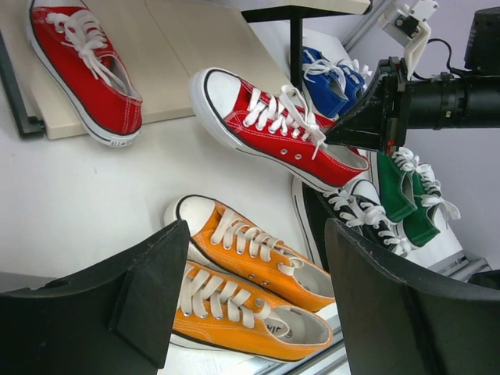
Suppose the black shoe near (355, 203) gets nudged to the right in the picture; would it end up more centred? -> no
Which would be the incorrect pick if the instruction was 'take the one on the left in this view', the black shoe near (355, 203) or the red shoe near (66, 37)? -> the black shoe
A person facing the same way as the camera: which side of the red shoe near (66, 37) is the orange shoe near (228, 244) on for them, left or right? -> right
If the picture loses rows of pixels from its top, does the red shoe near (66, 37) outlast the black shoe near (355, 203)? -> no
